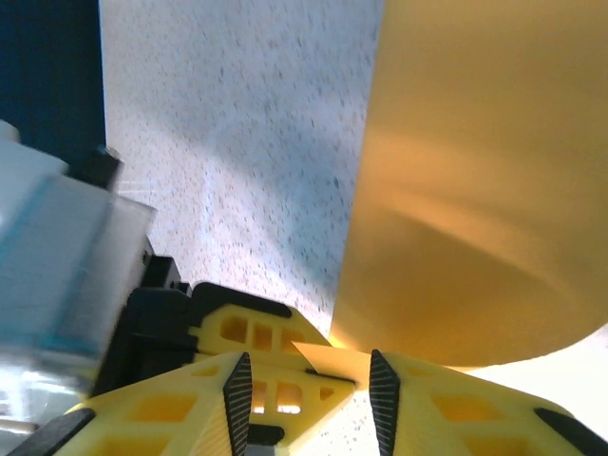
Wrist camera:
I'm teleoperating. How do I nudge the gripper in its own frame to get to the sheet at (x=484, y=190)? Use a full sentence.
The gripper should go 0.058m to the right, 0.030m up and 0.048m forward.
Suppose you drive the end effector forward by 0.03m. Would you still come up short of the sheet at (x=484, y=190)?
Yes
